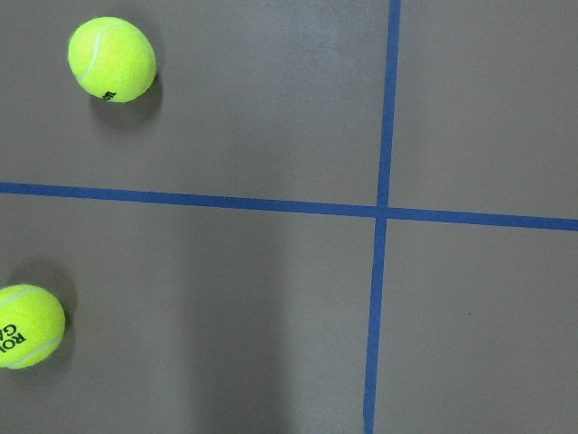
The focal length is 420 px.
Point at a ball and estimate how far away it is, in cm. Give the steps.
Pixel: (111, 54)
Opposite edges: (76, 77), (148, 41)
Size in pixels = sqrt((148 - 76)^2 + (77 - 41)^2) = 80 px
Real size: about 6.5 cm
Depth = focal length * real size / size in pixels = 420 * 6.5 / 80 = 34.1 cm
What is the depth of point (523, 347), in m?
0.364
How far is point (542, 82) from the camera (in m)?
0.366
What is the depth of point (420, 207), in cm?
37.0
